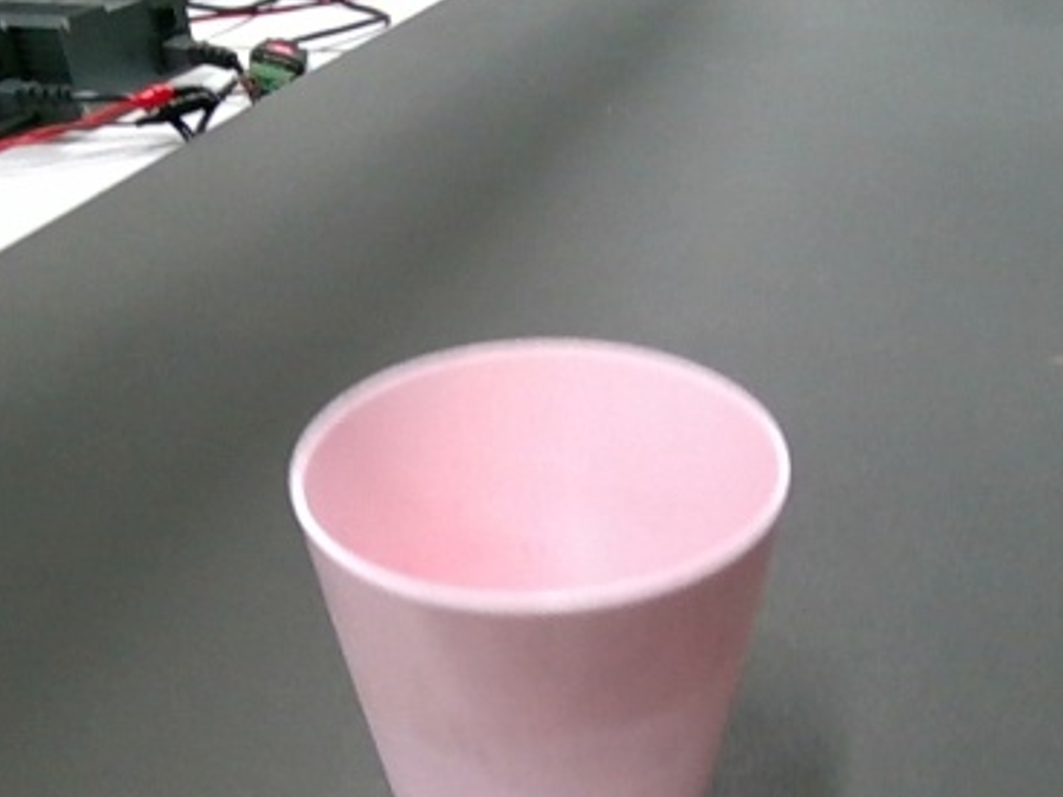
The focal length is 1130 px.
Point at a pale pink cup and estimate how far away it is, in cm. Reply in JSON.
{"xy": [537, 517], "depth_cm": 21.5}
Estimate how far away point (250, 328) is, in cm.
40.9
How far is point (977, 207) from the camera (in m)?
0.479
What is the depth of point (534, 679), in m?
0.155
